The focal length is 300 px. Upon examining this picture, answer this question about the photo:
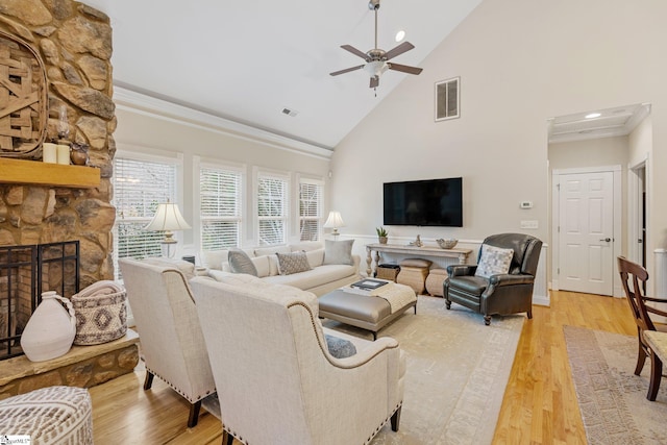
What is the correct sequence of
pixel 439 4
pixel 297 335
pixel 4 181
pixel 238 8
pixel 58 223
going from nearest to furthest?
pixel 297 335 < pixel 4 181 < pixel 58 223 < pixel 238 8 < pixel 439 4

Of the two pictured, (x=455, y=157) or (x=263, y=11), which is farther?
(x=455, y=157)

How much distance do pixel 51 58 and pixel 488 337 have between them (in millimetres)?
4612

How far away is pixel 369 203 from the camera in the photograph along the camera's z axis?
6461 mm

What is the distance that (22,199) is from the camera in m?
2.06

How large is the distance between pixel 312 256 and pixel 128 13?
3.83 metres

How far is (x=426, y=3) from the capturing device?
4.44 m

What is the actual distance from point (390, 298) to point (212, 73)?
3593 mm

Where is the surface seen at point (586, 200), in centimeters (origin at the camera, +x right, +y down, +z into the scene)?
(432, -37, 516)

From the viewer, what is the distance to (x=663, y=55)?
3.78 metres

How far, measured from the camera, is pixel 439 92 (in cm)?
542

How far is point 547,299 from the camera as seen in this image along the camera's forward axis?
179 inches

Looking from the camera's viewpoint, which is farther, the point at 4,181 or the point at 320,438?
the point at 4,181

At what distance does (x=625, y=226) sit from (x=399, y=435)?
538 centimetres

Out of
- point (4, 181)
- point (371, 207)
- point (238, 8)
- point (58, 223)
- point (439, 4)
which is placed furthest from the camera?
point (371, 207)

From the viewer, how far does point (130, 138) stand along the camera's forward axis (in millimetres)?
3625

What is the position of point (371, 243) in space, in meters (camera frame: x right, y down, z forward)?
(0.81, 0.44, 6.41)

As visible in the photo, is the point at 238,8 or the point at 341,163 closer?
the point at 238,8

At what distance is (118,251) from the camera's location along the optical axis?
11.7 ft

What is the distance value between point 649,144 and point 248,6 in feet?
17.0

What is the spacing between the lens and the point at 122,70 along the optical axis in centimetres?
339

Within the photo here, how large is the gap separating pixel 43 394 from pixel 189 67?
357 cm

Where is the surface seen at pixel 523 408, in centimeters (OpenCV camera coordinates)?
(135, 132, 214)
